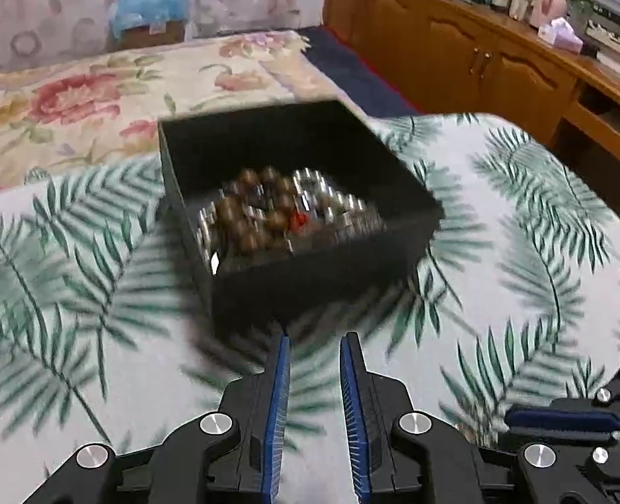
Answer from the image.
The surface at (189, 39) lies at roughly 181 centimetres from the camera.
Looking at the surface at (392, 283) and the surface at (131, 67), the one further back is the surface at (131, 67).
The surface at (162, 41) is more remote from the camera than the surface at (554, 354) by 133 centimetres.
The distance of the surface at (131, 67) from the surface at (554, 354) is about 123 centimetres.
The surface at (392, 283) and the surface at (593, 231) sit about 23 centimetres from each other.
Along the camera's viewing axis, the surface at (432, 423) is 8 centimetres out.
